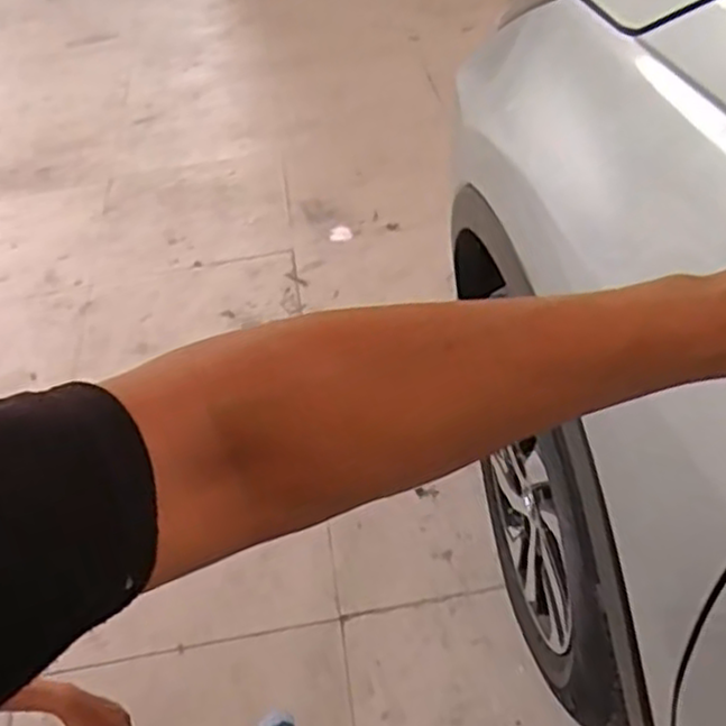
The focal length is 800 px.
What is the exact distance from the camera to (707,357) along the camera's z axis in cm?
33.7

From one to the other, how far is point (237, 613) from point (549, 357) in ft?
4.115

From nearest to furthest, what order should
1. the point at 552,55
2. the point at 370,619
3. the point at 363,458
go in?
the point at 363,458 < the point at 552,55 < the point at 370,619

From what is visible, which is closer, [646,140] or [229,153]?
[646,140]

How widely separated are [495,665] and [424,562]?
22.3cm

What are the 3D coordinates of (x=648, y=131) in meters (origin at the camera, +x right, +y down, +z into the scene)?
(0.394, -0.319, 1.104)

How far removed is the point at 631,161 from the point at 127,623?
1.153 metres

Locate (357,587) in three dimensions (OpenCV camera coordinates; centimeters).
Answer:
(-1.0, 41.0, 144.3)

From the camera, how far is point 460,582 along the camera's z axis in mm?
1447

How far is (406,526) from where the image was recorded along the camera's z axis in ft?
4.948

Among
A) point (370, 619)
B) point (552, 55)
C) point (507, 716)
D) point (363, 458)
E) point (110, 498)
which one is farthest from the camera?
point (370, 619)

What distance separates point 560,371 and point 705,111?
49.8 cm

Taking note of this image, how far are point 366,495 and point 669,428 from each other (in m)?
0.461

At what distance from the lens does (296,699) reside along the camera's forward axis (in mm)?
1321

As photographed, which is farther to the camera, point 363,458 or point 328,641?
point 328,641

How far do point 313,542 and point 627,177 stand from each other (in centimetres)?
84.0

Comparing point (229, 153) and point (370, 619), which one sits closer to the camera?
point (370, 619)

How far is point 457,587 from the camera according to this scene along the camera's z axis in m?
1.438

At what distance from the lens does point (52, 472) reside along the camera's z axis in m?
0.242

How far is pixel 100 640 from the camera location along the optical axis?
4.642 ft

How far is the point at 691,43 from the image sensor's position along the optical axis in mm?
636

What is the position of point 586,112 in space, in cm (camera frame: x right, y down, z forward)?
(30.7, -34.3, 109.7)

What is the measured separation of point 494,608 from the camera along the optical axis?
1.398 meters
